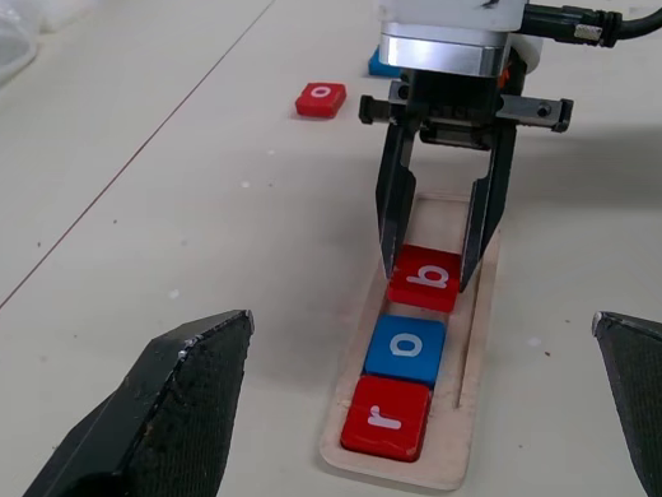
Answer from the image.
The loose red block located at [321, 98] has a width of 3.4 centimetres.
